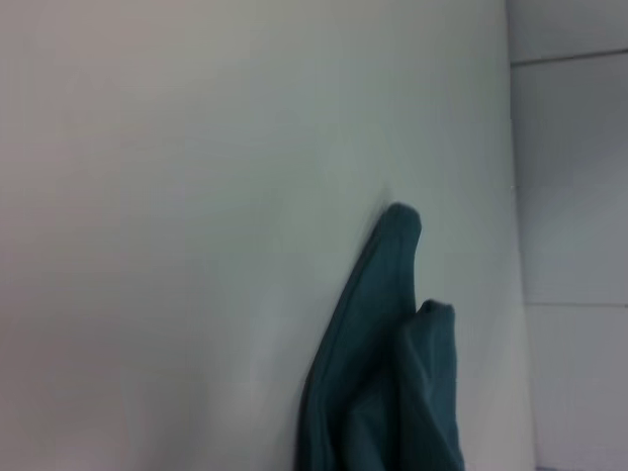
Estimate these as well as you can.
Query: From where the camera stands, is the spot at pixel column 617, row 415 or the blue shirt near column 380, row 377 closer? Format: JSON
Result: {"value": "blue shirt near column 380, row 377"}
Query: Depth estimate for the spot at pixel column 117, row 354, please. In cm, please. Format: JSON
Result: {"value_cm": 12.5}
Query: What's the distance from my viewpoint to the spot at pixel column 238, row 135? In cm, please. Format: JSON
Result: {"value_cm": 17.3}
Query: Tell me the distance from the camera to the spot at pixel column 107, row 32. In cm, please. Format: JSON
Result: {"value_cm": 12.5}
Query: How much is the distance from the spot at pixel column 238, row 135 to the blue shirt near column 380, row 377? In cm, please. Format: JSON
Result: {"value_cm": 12.0}
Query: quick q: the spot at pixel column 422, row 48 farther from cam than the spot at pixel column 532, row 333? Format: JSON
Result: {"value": false}
